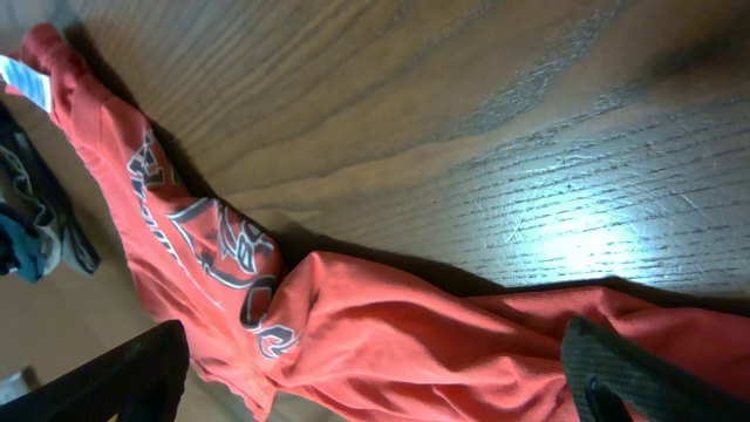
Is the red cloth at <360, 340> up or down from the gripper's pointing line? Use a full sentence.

For pointing at the red cloth at <360, 340>, the required vertical shift in the gripper's own frame is down.

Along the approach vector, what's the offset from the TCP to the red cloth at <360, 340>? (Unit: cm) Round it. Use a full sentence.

The axial distance from the jaws to the red cloth at <360, 340> is 12 cm.

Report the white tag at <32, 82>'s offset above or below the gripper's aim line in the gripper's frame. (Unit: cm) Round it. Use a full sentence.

For the arm to point straight at the white tag at <32, 82>, its up/down shift in the gripper's frame is 4 cm up.

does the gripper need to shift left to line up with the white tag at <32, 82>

Yes

